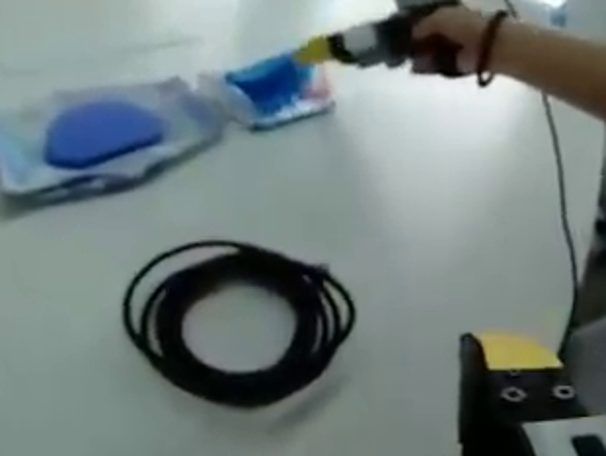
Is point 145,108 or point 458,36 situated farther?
point 145,108

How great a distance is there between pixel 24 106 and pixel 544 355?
39.5cm

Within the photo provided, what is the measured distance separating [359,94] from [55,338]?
445mm

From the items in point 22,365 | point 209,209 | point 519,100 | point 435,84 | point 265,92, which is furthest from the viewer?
point 519,100

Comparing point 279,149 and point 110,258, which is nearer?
point 110,258

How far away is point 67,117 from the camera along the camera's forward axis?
30.4 cm

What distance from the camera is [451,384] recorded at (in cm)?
23.9

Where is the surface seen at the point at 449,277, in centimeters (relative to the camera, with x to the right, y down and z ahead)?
(11.4, 4.0, 30.6)

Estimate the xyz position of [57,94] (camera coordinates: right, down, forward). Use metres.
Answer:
(-0.223, -0.120, 0.318)

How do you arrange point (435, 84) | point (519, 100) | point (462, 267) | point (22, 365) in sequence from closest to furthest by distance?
point (22, 365), point (462, 267), point (435, 84), point (519, 100)

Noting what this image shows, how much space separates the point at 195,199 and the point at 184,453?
18.3 cm

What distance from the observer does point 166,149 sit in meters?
0.323

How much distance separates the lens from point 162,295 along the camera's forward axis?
0.231 m

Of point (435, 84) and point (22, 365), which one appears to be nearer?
point (22, 365)

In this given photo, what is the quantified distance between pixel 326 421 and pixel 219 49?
481mm

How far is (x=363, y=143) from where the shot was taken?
42.0 cm

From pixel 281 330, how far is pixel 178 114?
0.228 m

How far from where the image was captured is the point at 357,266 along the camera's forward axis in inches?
11.54

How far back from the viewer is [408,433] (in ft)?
0.687

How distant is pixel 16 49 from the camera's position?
0.400m

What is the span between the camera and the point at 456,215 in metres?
0.369

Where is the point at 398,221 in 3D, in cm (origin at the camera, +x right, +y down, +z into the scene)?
(8.0, -0.4, 34.0)

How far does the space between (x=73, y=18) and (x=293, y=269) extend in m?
0.545
